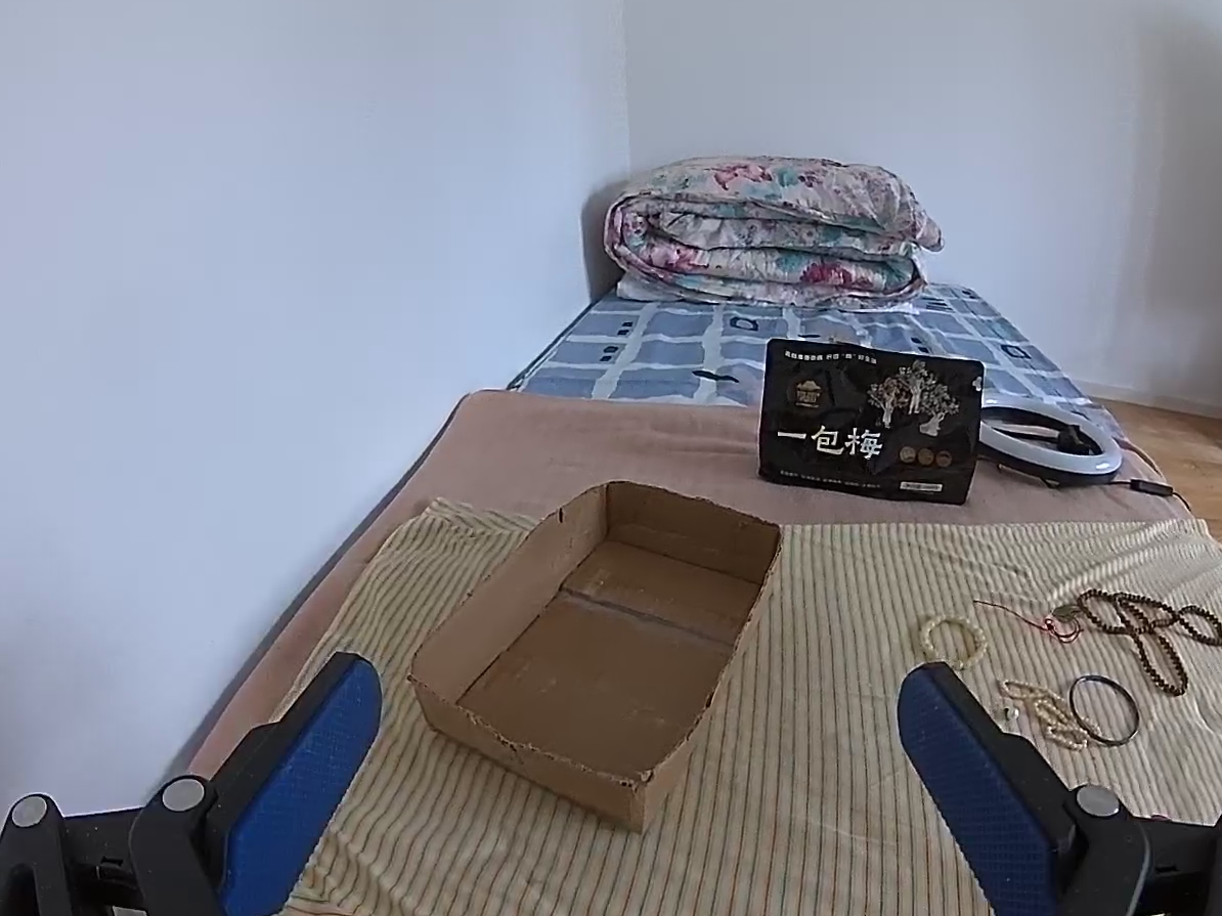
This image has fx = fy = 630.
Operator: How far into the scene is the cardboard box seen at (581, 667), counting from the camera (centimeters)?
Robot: Approximately 43.9 centimeters
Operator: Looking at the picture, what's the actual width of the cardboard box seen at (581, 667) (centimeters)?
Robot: Approximately 17.9 centimeters
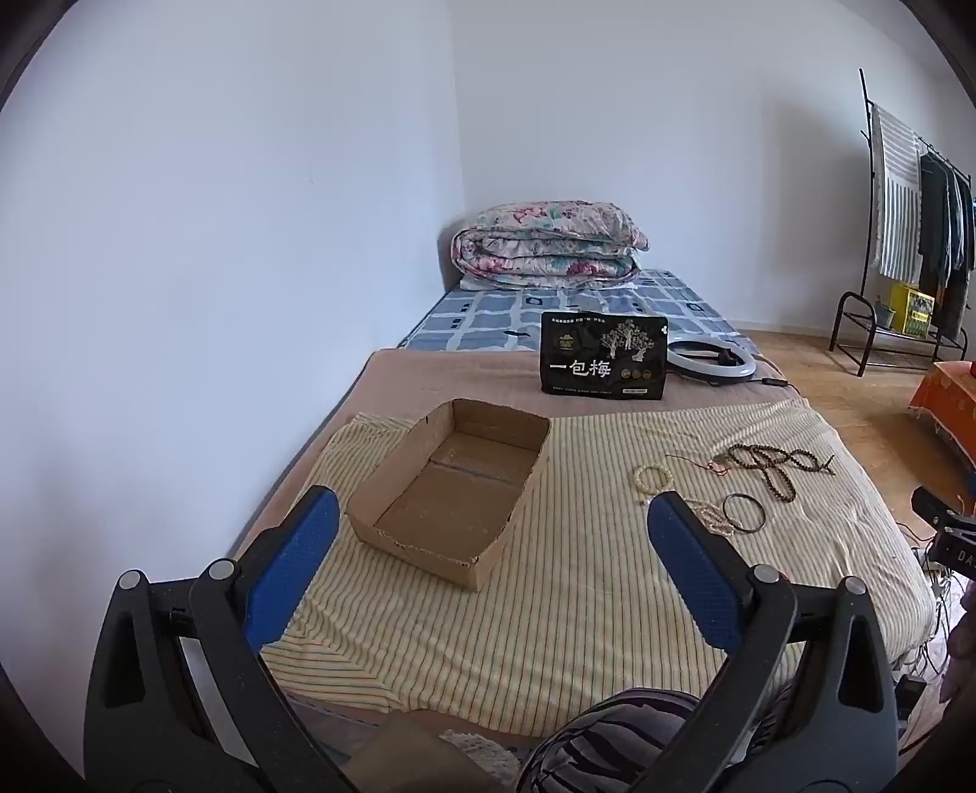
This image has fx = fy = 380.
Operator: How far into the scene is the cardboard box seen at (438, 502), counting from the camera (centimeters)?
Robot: Approximately 46.8 centimeters
